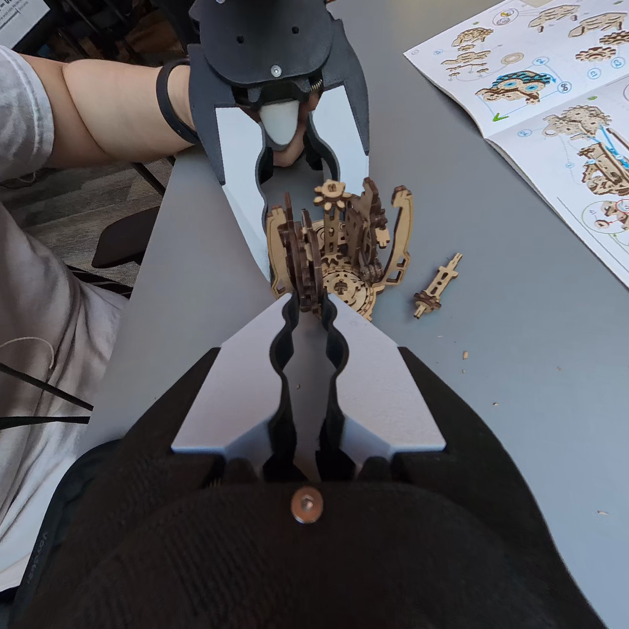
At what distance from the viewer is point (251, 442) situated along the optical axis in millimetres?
66

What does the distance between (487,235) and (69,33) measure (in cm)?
292.4

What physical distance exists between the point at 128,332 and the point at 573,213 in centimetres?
33.3

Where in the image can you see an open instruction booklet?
[547, 99]

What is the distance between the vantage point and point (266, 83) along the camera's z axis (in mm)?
154

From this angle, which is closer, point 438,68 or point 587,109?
point 587,109

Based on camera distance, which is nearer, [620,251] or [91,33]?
[620,251]

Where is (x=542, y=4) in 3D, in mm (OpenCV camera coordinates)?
(198, -270, 241)

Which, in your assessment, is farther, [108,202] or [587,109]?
[108,202]

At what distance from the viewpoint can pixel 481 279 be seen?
0.541 feet

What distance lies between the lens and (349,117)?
164 millimetres

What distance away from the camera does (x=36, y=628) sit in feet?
0.13

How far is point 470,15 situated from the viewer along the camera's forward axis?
265 millimetres

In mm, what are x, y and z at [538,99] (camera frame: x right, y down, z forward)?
(162, -156, 199)

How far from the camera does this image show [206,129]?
0.15 meters

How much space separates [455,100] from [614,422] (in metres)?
0.24

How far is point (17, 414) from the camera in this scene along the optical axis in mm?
221

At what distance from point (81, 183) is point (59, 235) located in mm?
482
